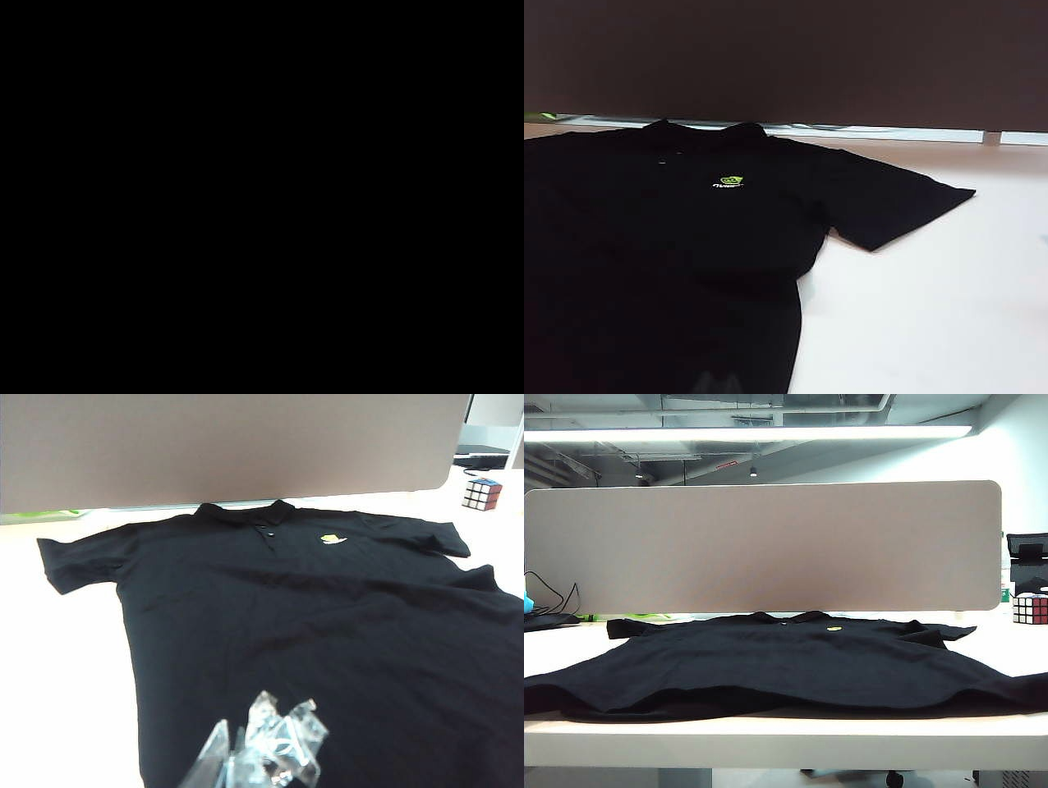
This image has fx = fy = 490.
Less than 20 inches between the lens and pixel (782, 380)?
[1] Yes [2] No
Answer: 1
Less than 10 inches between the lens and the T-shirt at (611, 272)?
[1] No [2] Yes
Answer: 1
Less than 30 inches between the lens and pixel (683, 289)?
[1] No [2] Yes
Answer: 2
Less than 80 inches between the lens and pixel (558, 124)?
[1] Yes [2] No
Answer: 1
